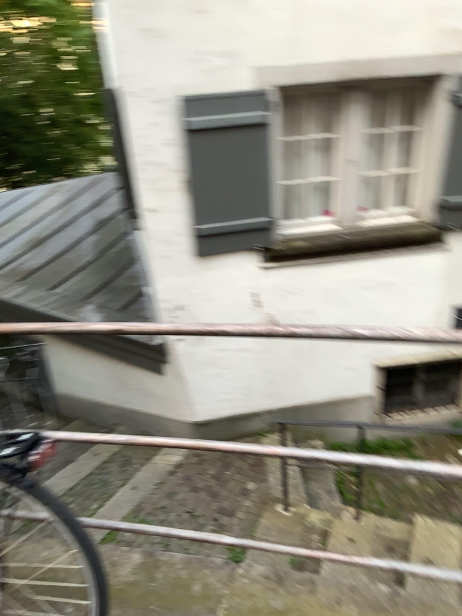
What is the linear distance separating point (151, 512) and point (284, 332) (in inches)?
138

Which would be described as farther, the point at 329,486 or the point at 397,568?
the point at 329,486

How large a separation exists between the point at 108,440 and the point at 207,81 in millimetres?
3024

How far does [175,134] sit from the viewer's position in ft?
12.2

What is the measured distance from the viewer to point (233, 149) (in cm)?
382

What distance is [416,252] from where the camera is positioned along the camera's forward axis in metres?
4.40

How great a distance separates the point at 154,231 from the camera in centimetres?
409

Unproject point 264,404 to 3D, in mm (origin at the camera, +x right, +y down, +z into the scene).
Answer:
(317, 948, 4934)

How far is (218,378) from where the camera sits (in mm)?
4668

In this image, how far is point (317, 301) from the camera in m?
4.47

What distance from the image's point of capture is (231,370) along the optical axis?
4.62 m

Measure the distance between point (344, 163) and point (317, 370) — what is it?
188cm

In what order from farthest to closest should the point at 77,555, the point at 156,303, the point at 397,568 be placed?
the point at 156,303, the point at 77,555, the point at 397,568

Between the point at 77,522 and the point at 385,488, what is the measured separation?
3.95 m

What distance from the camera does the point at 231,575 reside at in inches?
63.9

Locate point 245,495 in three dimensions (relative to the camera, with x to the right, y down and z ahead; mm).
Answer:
(115, 1607, 4328)

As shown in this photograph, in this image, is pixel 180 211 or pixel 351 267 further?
pixel 351 267

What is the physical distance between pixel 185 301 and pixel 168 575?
2.83 m

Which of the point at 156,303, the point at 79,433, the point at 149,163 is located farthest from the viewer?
the point at 156,303

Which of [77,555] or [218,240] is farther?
[218,240]

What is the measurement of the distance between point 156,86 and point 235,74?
0.57 m

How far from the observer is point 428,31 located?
373 centimetres

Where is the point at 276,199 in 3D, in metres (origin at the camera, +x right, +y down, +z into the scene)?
(0.38, -0.90, 4.29)
